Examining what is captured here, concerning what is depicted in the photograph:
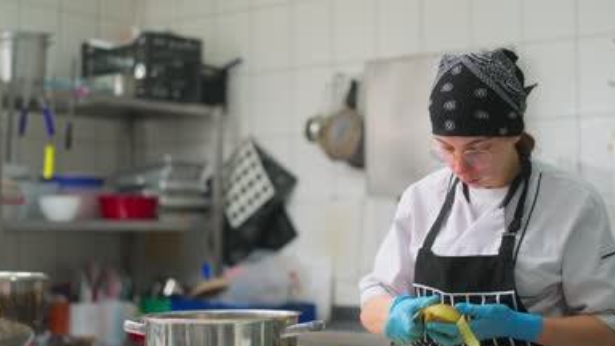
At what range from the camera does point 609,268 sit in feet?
7.53

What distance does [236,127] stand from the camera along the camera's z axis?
5333mm

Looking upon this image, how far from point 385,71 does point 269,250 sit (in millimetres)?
1046

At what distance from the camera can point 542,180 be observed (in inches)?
94.4

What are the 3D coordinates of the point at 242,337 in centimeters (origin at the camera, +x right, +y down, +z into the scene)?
(-11, 27, 183)

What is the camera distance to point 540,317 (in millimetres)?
2163

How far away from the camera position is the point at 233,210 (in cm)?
522

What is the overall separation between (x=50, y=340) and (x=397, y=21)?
197 centimetres

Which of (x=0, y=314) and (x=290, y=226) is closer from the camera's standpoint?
(x=0, y=314)

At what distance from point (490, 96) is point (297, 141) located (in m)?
2.85

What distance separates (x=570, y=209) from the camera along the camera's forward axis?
7.66ft

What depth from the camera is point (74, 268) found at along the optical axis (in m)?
5.32

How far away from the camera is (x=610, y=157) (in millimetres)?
4107

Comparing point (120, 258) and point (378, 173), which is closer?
point (378, 173)

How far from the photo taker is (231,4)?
5377 mm

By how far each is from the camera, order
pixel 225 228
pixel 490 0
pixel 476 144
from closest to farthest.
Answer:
pixel 476 144
pixel 490 0
pixel 225 228

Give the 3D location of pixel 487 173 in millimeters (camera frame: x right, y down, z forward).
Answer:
(388, 2, 2373)

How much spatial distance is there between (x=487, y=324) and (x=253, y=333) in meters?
0.50

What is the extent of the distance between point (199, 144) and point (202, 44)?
1.63ft

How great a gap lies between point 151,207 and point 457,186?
2626mm

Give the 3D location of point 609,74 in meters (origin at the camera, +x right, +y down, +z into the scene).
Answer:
(1.14, -0.37, 4.14)

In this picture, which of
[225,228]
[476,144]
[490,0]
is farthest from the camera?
[225,228]

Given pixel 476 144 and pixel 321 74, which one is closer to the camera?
pixel 476 144
